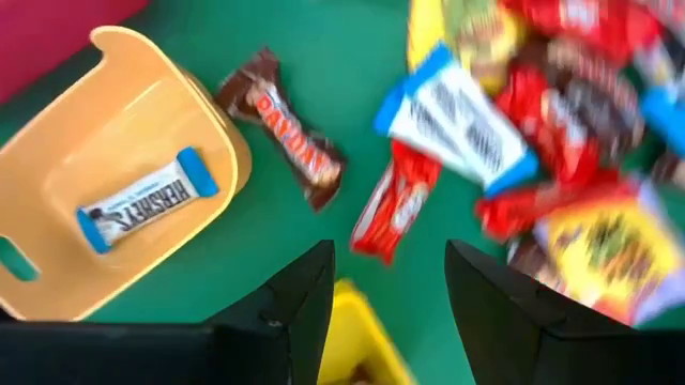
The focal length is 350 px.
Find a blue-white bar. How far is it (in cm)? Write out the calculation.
Location: (145, 203)
Edges: (86, 236), (206, 167)
Size in the image = √((206 - 86)² + (236 - 167)²) = 138 px
Real size ≈ 9.5 cm
Distance from the camera = focal length · real size / size in the image = 350 · 9.5 / 138 = 24.1 cm
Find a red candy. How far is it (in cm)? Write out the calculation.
Location: (391, 209)
Edges: (374, 254), (418, 152)
Size in the image = √((418 - 374)² + (254 - 152)²) = 111 px
Real size ≈ 7.0 cm
Distance from the camera = focal length · real size / size in the image = 350 · 7.0 / 111 = 22.1 cm
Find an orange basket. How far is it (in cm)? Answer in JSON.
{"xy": [64, 193], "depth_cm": 23.1}
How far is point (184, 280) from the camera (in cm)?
24.7
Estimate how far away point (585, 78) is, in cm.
18.7
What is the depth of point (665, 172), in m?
0.21
